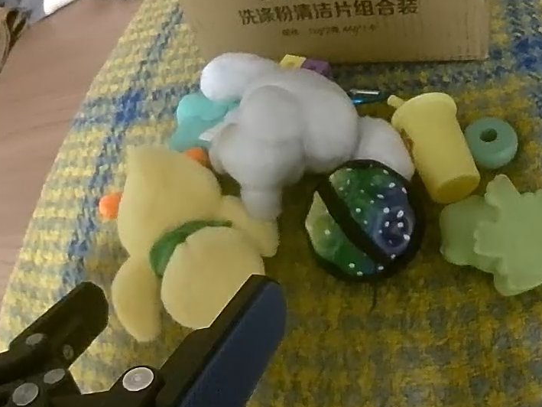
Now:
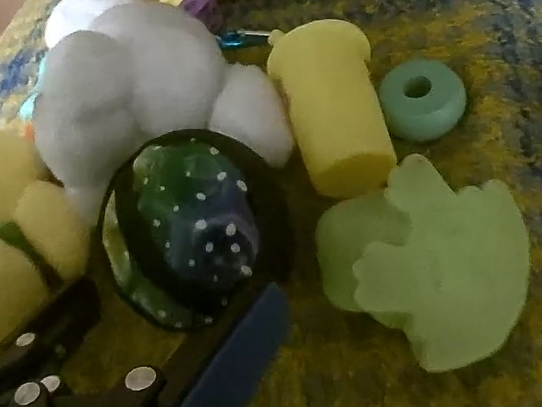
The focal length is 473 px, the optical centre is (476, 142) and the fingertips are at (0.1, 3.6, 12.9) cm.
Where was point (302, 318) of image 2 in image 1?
[425, 275]
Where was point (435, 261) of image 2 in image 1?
[513, 233]
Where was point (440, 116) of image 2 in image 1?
[504, 154]
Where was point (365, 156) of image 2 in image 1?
[465, 177]
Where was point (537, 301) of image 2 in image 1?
out of view
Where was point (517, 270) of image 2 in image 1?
out of view
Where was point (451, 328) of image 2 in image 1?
[520, 272]
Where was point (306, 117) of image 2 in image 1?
[425, 154]
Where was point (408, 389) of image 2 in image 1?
[492, 311]
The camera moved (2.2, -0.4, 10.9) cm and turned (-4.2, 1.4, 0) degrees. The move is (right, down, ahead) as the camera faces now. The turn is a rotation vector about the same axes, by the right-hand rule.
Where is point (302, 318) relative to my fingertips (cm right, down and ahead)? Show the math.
Same point in image 1: (425, 275)
Lens distortion: too large to triangulate
Depth by eye ≈ 13.7 cm
Right of the camera ≈ -5.6 cm
Down from the camera ≈ 5.7 cm
Offset = (right, down, depth) - fingertips = (-5.6, 5.7, 13.7) - (0.1, 3.6, 12.9) = (-5.7, 2.1, 0.8) cm
Between the fingers? no
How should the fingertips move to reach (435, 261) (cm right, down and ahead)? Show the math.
Same point in image 1: (513, 233)
Lens distortion: small
Without the rotation = (513, 233) rotated by (4.2, -1.4, 0) degrees = (501, 197)
Parallax in x = 501 - 435 = 66 px
Pixels from centre = 501 - 476 = 25 px
Depth = (focal length * move right - pixels from centre * move ahead) / parallax = (473 * 2.2 - 25 * 10.9) / 66 = (1040.6 - 272.5) / 66 = 768.1 / 66 = 11.6 cm
Right of the camera = (x - centre x) * depth / focal length = (435 - 476) * 11.6 / 473 = -1.0 cm
Down from the camera = (y - centre y) * depth / focal length = (261 - 142) * 11.6 / 473 = 2.9 cm
Offset = (right, down, depth) - fingertips = (-1.0, 2.9, 11.6) - (0.1, 3.6, 12.9) = (-1.1, -0.7, -1.3) cm
Between the fingers? yes
